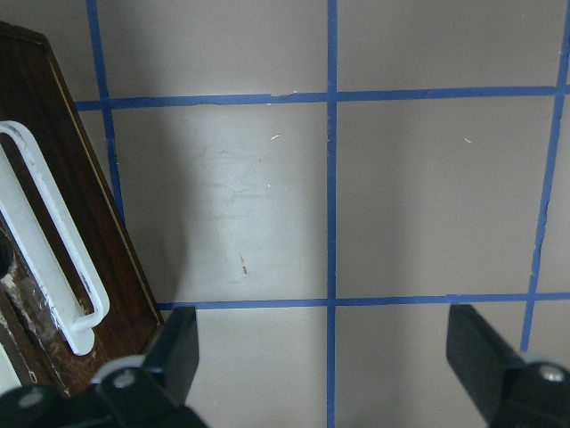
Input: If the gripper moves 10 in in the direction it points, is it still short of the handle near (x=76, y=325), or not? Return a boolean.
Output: False
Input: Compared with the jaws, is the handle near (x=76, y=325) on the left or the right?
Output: That's left.
